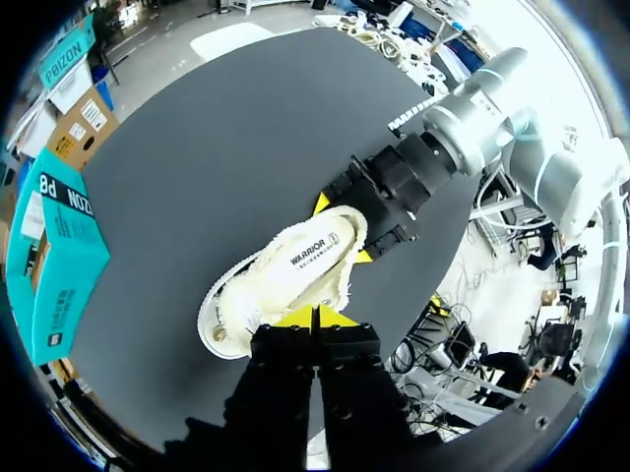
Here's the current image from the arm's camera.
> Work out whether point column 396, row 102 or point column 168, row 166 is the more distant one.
Point column 396, row 102 is further.
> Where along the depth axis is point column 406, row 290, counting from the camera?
It's about 317 mm away.
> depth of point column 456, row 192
Approximately 395 mm.
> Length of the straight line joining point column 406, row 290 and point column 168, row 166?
roughly 442 mm
